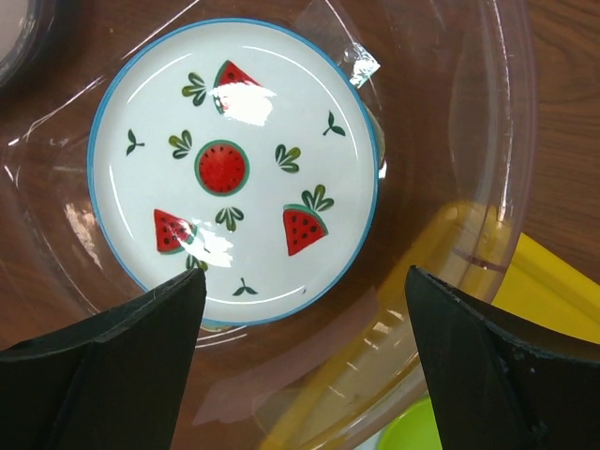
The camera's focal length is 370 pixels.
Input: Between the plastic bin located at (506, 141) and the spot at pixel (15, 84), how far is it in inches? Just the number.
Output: 17
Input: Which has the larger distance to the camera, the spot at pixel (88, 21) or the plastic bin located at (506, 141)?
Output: spot at pixel (88, 21)
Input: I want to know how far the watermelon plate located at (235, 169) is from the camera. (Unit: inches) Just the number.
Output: 10
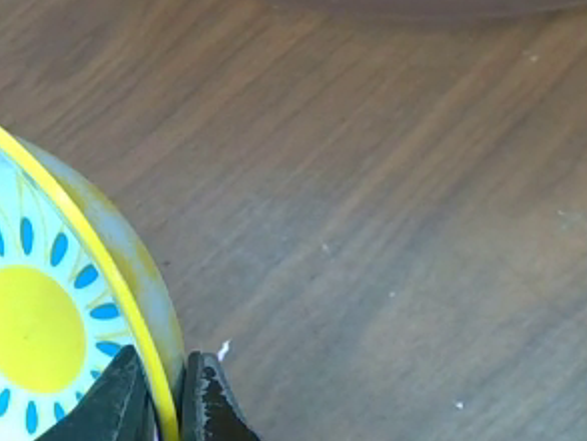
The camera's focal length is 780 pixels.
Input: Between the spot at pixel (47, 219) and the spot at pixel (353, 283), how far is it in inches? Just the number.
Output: 6
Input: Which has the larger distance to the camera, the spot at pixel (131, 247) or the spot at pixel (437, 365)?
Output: spot at pixel (437, 365)
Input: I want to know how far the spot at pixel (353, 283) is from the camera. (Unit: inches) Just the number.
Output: 12
